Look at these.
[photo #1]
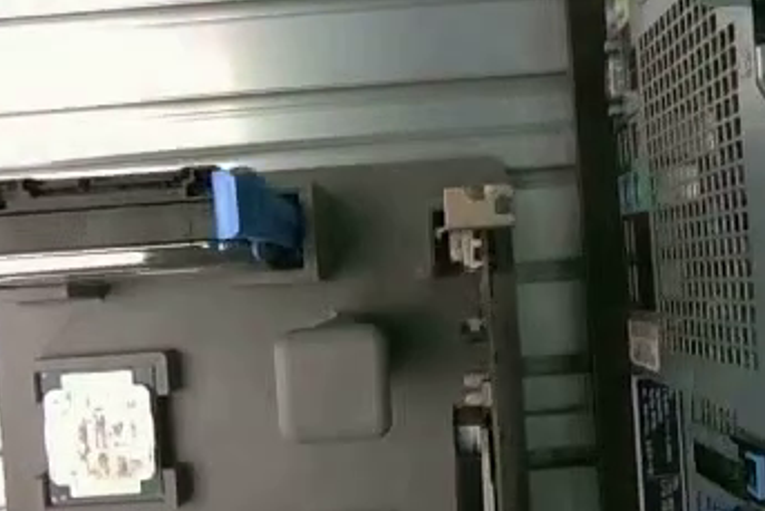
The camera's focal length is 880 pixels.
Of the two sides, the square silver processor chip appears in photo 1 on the left.
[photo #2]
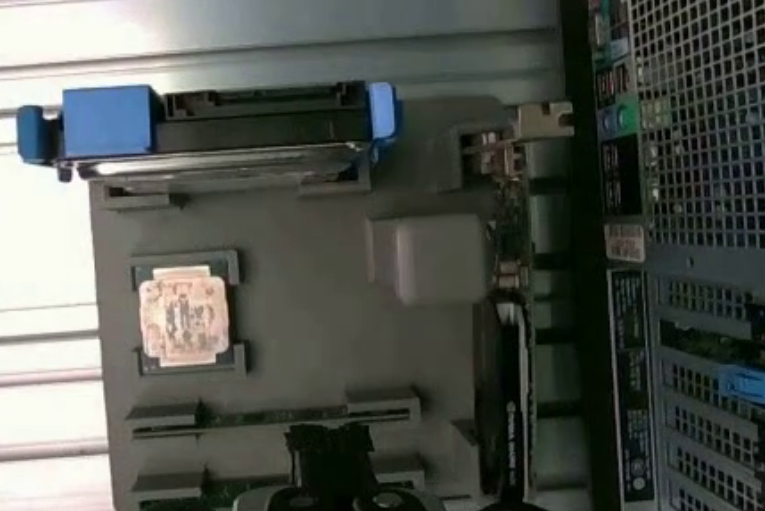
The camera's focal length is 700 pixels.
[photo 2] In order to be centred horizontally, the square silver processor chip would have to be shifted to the right.
